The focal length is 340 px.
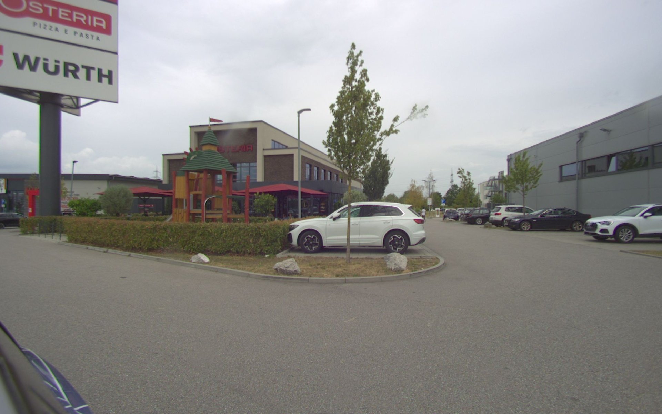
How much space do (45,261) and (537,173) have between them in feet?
88.3

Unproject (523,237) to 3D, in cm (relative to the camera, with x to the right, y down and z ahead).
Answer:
(971, 153, 1692)

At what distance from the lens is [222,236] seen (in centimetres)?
1131

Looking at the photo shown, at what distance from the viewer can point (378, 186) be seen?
2565 cm

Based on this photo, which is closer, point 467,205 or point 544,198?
point 544,198

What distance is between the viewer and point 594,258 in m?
9.74

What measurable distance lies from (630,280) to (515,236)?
11.6 metres

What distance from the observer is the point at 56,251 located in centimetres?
1371

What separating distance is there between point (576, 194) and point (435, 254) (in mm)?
18551

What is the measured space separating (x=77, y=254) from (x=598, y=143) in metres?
28.2

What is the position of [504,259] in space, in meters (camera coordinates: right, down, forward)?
(5.12, 1.49, 9.88)

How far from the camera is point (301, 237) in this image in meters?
11.6

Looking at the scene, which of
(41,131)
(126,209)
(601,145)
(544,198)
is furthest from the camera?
(544,198)

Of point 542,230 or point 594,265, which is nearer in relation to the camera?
point 594,265

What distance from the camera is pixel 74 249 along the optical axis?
47.2 feet

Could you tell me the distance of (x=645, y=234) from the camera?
13.7m

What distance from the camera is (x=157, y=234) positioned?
11.6 meters

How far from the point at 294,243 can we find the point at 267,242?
92 cm

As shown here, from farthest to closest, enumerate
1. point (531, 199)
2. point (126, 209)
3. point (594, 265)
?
1. point (531, 199)
2. point (126, 209)
3. point (594, 265)

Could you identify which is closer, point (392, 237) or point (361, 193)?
point (392, 237)

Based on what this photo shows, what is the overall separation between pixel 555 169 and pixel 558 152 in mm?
1281

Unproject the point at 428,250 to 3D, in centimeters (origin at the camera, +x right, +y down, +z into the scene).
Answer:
(362, 155, 1213)

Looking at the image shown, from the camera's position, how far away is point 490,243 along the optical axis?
14.5m
